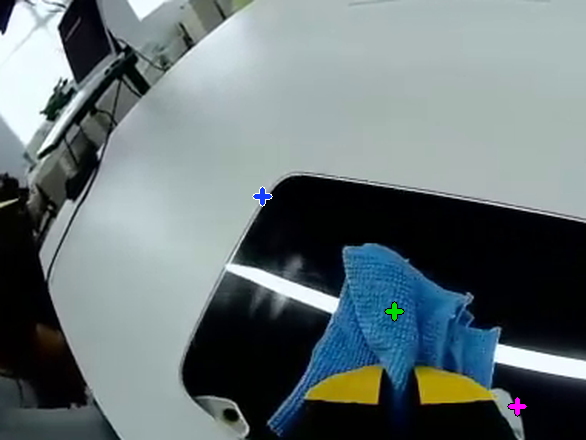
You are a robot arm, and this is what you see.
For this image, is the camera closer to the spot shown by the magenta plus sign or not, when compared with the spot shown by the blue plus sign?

Yes.

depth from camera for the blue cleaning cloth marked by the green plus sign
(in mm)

~105 millimetres.

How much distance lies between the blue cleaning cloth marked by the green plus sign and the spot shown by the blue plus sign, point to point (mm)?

~151 millimetres.

